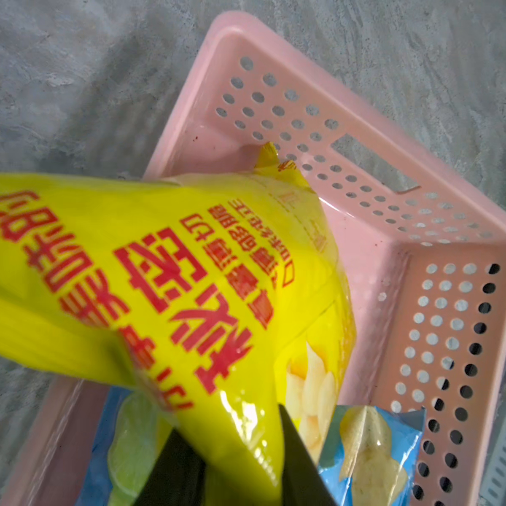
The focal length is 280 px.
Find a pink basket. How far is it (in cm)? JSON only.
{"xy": [430, 245], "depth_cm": 25.3}
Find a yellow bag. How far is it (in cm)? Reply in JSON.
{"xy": [45, 269], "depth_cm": 5.5}
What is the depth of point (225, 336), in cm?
6.3
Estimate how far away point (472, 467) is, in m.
0.190
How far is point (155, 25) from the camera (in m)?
0.207
